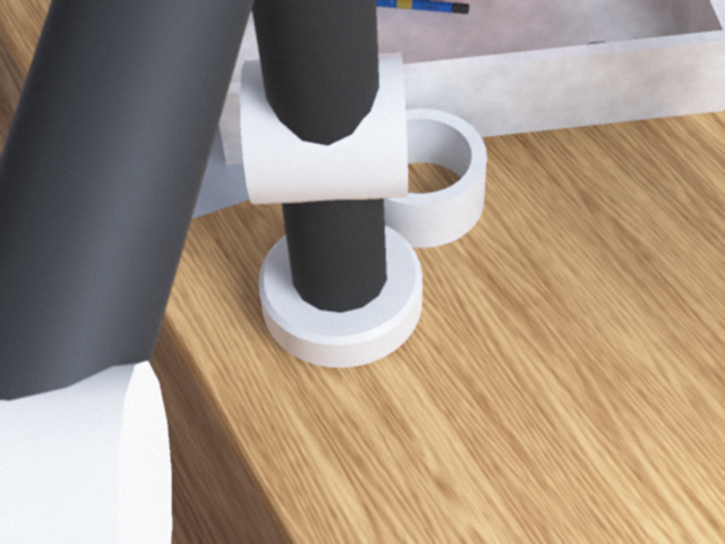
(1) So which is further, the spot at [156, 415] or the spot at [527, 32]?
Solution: spot at [527, 32]
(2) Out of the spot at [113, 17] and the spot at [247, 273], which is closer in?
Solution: spot at [113, 17]
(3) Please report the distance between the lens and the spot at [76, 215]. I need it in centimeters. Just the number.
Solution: 38.3
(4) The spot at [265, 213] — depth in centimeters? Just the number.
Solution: 93.5
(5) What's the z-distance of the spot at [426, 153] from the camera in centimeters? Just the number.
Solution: 95.3
